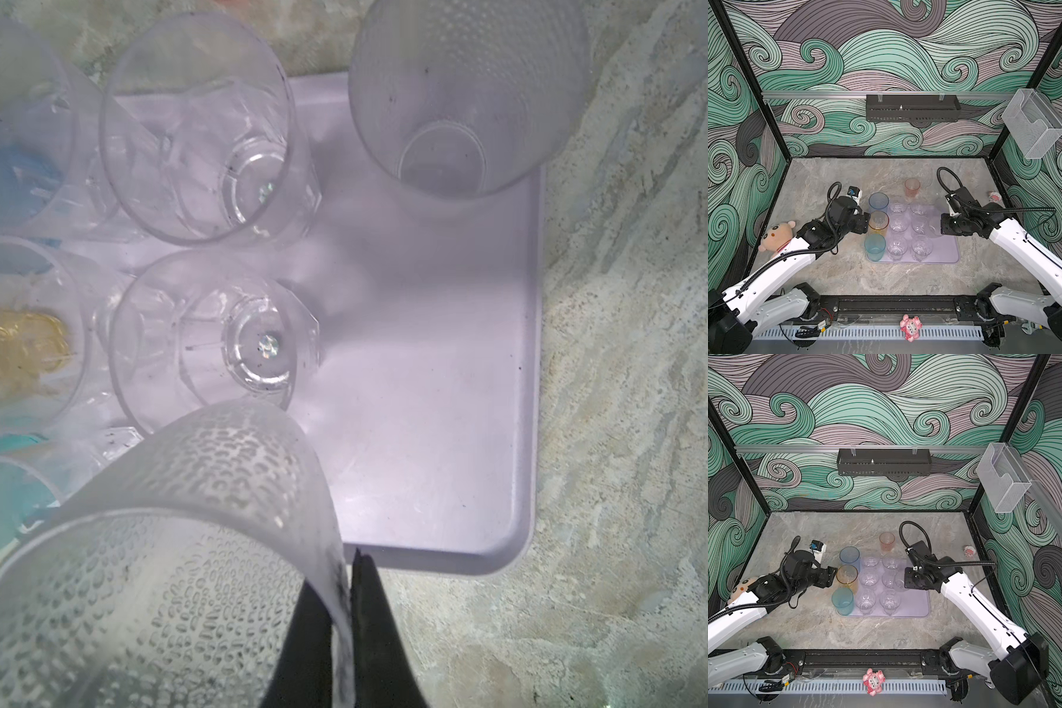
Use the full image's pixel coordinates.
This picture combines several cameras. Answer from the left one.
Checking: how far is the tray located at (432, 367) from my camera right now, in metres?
0.238 m

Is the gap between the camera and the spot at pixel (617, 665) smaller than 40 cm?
yes

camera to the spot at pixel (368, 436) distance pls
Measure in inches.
9.7 in

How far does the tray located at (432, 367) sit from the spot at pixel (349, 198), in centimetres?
10.5 cm

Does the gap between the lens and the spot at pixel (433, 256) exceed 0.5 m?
no

